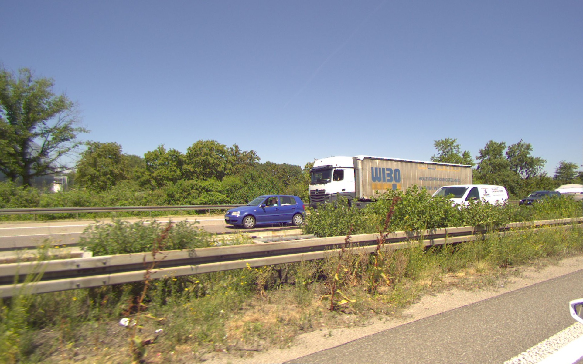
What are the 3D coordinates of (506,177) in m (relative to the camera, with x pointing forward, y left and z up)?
(50.33, -35.92, 1.05)

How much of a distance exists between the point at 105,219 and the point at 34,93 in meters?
35.7

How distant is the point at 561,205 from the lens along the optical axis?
8.72 m

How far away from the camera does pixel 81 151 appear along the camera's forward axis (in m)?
51.7

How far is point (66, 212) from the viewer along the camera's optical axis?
631 centimetres

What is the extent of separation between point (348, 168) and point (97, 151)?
153 ft

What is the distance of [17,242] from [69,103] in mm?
33427

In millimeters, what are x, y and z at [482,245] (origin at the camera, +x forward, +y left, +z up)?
(6036, -3809, -1187)

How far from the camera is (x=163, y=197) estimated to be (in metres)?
23.5

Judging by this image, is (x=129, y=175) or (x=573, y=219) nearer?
(x=573, y=219)

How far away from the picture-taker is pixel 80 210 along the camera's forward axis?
257 inches

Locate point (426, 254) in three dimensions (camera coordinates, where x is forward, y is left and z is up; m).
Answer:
(5.25, -2.33, -1.19)

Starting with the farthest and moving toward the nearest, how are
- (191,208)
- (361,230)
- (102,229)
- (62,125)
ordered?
(62,125) > (191,208) > (361,230) > (102,229)

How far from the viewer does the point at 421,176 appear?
78.8 ft

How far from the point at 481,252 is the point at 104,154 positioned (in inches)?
2319

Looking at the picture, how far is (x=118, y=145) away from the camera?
54.4 m

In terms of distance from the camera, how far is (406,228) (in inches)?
205

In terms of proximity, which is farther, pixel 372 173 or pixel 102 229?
pixel 372 173

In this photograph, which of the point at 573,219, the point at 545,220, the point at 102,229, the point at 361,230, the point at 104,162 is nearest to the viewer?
the point at 102,229

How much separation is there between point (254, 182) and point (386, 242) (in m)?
23.6

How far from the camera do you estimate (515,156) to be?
54.7m

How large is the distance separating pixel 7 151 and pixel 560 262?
140 ft
